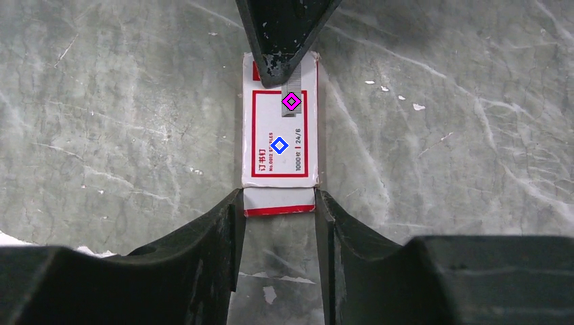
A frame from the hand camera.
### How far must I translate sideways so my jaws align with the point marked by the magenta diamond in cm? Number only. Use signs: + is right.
0.5

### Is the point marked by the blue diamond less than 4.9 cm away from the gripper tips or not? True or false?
True.

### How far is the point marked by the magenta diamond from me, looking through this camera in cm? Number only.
14.4

